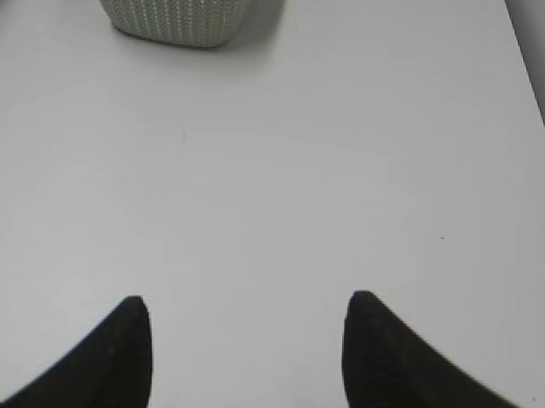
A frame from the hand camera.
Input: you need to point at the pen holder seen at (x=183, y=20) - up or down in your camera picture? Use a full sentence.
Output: To aim directly at the pen holder seen at (x=183, y=20), the end effector must shift, in its own camera frame, up.
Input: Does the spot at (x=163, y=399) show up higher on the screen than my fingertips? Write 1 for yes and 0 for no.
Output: 0.
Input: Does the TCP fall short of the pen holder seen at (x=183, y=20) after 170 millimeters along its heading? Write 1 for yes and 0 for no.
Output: 1
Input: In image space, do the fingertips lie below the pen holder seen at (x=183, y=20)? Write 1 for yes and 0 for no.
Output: 1.
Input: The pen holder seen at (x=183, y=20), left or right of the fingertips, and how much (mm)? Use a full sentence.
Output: Compared with the fingertips, the pen holder seen at (x=183, y=20) sits off to the side by 51 millimeters to the left.
